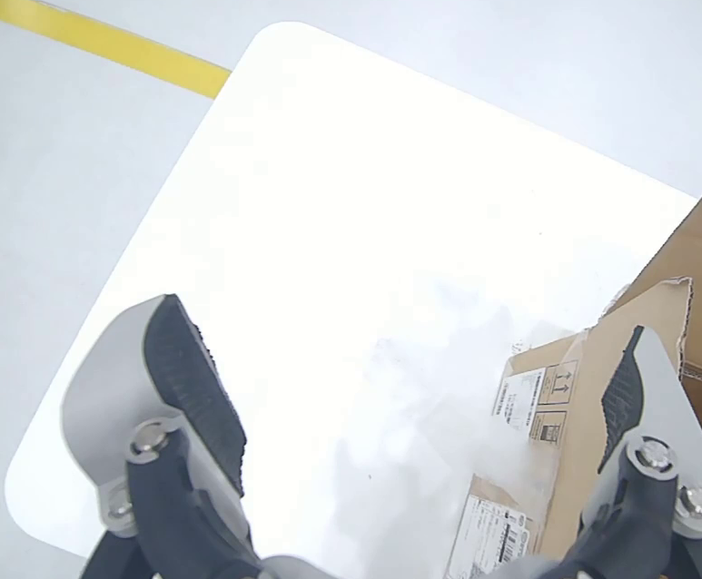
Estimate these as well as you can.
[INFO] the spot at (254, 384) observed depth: 42.3 cm
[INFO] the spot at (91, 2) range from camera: 125.4 cm
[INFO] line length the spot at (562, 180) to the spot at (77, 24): 134.8 cm
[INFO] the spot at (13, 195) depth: 108.7 cm
